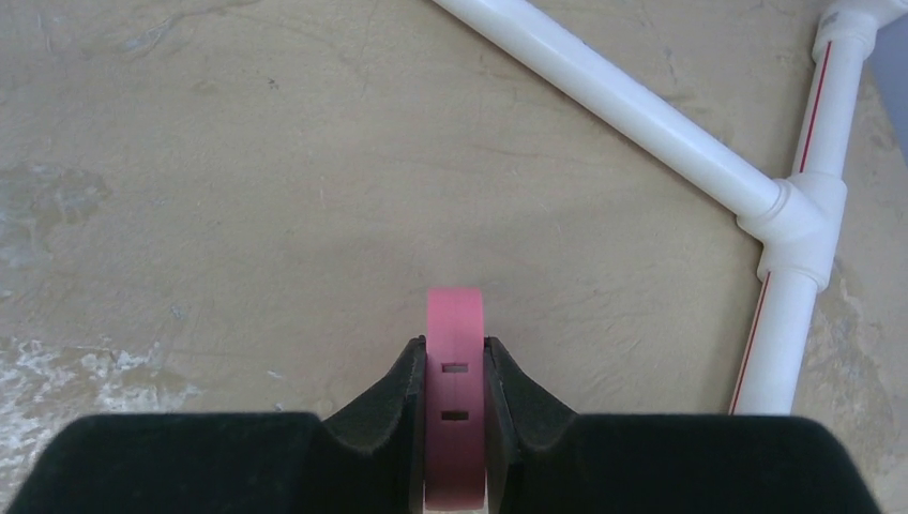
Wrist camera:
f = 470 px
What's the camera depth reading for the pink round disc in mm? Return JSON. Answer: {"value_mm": 136}
